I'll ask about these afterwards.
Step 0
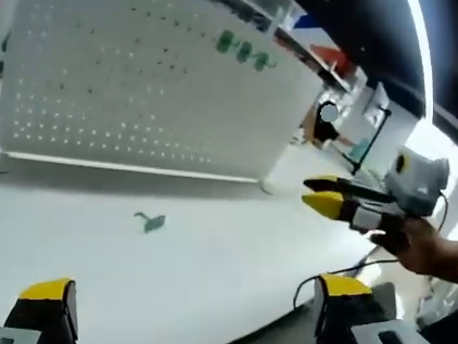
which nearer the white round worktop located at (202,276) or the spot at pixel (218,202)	white round worktop located at (202,276)
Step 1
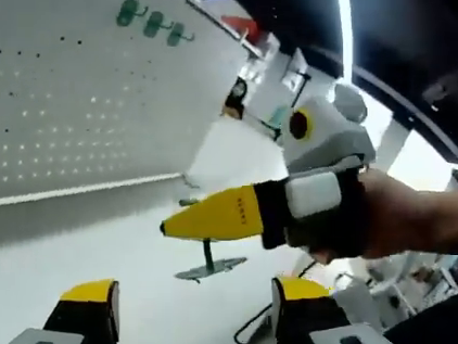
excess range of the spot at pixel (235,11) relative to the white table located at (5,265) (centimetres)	329.4
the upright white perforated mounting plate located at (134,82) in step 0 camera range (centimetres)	35.3
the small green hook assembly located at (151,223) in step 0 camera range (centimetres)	35.2
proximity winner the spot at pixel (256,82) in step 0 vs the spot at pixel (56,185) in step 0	spot at pixel (56,185) in step 0
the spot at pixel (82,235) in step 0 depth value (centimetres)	27.3
